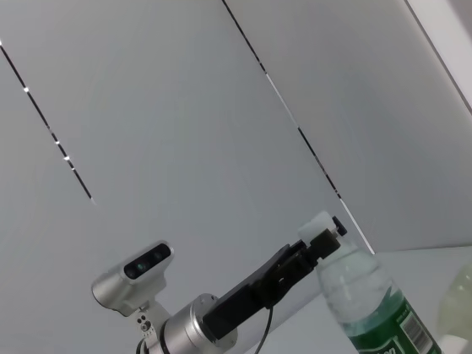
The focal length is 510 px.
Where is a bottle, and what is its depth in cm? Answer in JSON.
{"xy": [370, 307], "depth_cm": 42.2}
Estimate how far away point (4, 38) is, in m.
0.878
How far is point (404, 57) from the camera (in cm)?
71.0
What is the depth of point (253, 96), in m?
1.018
